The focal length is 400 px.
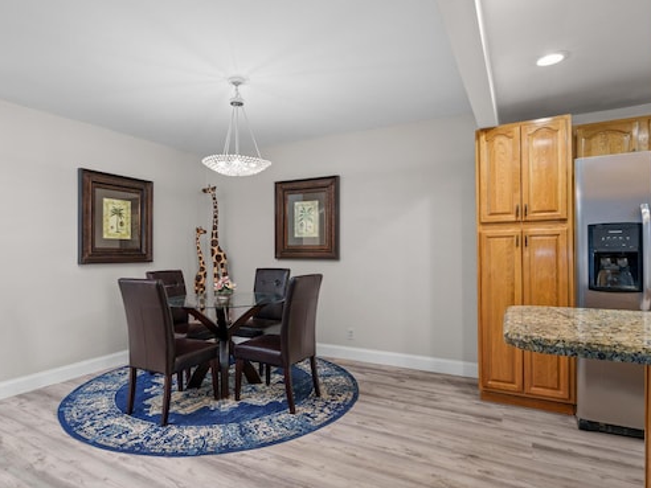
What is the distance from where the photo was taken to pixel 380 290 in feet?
13.6

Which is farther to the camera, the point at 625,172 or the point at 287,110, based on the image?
the point at 287,110

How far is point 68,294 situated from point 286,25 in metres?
3.04

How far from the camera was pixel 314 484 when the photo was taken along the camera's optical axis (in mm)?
1964

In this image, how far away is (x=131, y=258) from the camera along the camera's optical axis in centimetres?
411

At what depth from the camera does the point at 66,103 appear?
3.24 meters

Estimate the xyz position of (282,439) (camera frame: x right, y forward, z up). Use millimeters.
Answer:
(-267, 2404, -1202)

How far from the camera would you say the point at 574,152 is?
3.07 metres

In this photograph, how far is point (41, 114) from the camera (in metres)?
3.39

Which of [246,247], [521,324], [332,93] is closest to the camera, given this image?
[521,324]

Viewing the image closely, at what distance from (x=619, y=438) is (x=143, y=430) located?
9.76ft

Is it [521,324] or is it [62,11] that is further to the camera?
[62,11]

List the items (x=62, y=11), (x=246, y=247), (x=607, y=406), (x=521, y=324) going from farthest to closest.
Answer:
(x=246, y=247) > (x=607, y=406) > (x=62, y=11) > (x=521, y=324)

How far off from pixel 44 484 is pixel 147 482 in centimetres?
51

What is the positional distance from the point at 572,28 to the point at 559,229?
1332mm

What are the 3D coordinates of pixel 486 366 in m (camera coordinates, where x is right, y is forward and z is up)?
(1.24, 3.13, -0.95)

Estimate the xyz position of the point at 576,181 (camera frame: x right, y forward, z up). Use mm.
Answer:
(1687, 2807, 418)

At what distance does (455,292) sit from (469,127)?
1533mm

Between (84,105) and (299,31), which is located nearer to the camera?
(299,31)

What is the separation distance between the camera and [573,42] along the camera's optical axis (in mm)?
2324

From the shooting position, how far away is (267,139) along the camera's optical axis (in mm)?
4495

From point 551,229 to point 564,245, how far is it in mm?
140

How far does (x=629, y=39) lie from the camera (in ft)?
7.54
